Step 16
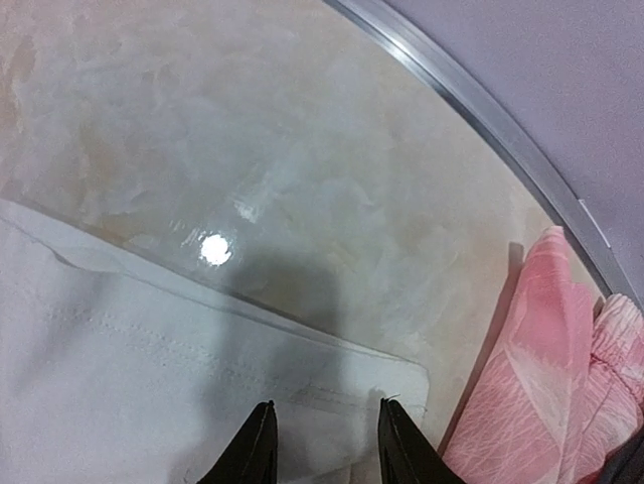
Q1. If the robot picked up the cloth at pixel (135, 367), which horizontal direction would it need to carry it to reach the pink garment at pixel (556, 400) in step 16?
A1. right

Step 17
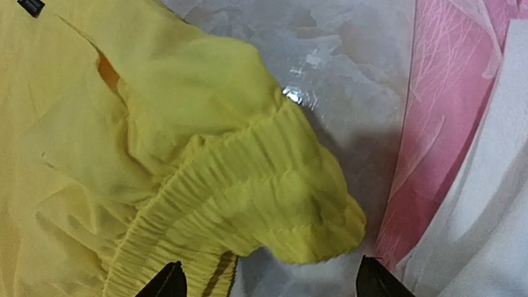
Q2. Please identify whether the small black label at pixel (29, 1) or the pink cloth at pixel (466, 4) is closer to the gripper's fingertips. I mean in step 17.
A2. the pink cloth

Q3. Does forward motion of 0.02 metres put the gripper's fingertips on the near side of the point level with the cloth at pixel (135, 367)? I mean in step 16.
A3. no

